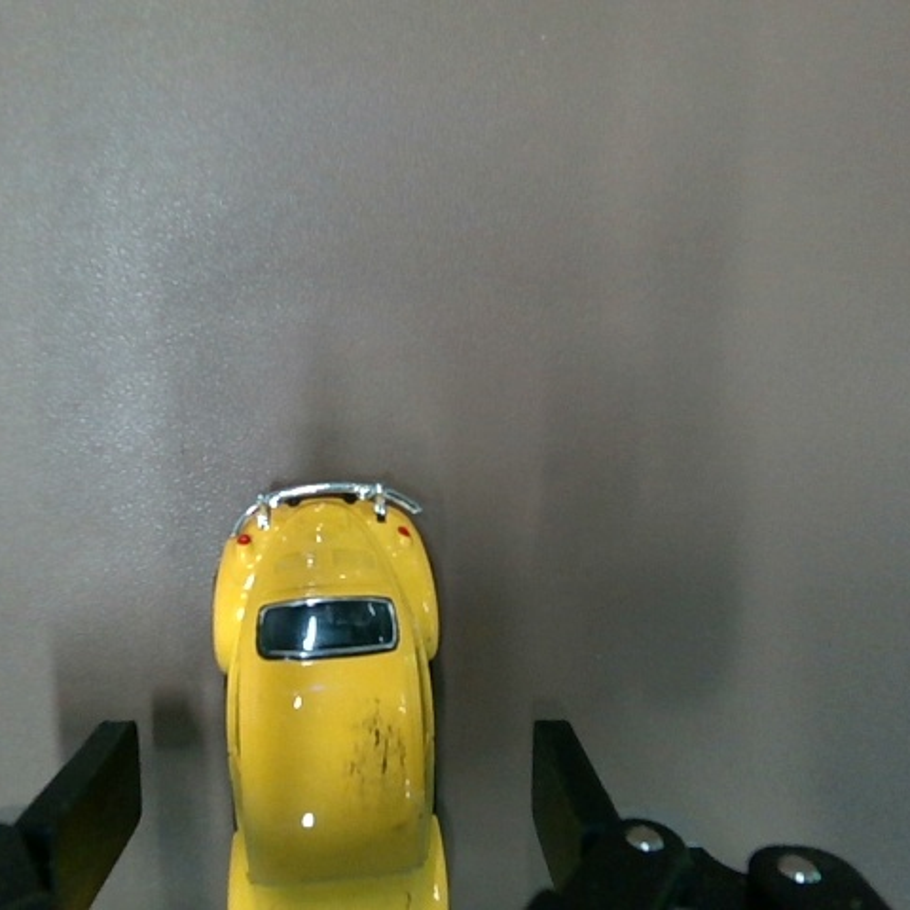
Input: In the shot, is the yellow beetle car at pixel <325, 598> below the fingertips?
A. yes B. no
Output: B
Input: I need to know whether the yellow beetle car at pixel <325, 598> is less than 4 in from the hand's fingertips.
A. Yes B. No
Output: A
